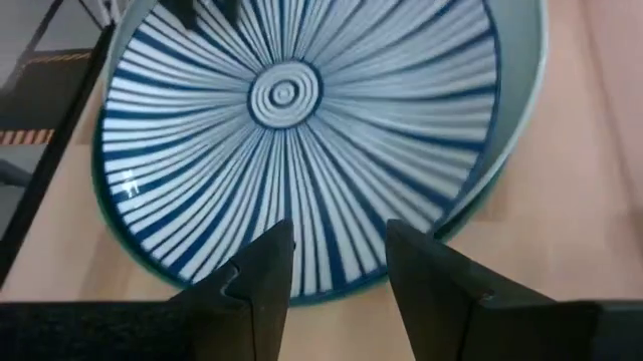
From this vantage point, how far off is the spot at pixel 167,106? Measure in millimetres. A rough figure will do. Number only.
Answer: 187
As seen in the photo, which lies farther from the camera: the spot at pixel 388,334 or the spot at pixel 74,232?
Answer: spot at pixel 74,232
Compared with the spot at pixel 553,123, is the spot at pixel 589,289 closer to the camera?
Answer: yep
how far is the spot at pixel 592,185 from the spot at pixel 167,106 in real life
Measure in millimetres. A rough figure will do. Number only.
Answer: 228
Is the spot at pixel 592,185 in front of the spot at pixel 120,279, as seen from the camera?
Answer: yep
